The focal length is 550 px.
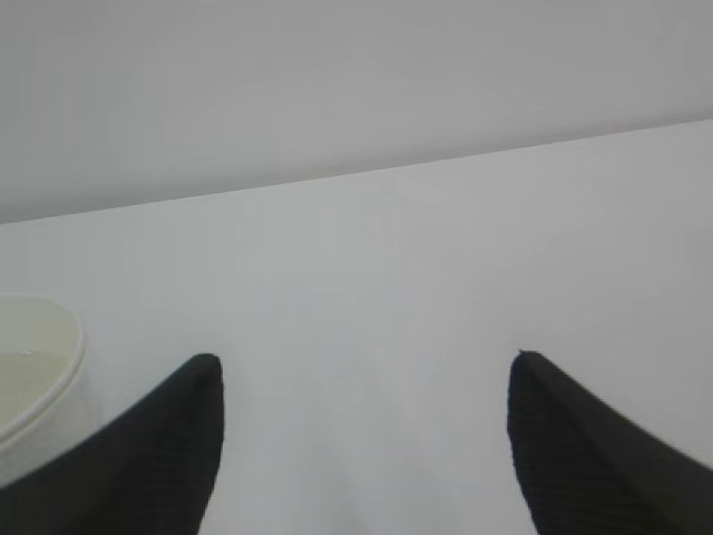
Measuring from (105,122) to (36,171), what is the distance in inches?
2.57

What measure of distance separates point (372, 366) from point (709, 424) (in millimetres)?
162

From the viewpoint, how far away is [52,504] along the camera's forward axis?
0.066 metres

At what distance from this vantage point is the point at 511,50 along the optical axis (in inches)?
18.86

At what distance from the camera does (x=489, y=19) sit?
0.453m

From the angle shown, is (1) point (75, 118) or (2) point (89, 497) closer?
(2) point (89, 497)

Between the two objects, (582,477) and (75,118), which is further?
(75,118)

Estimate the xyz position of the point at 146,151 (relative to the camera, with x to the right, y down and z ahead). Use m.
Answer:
(-0.164, -0.077, 0.430)

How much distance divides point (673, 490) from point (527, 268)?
0.310 metres

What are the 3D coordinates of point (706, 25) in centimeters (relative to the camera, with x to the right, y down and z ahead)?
(33.6, -21.5, 52.9)

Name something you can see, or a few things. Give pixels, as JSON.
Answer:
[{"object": "cup", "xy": [33, 375]}]

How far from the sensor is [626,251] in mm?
385

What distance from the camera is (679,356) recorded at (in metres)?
0.299

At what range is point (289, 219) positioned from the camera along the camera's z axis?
420mm

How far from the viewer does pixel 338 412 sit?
26.8 centimetres

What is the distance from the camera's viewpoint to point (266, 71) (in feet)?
1.379

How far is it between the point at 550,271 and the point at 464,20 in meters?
0.220

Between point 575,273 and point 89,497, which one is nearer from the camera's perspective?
point 89,497
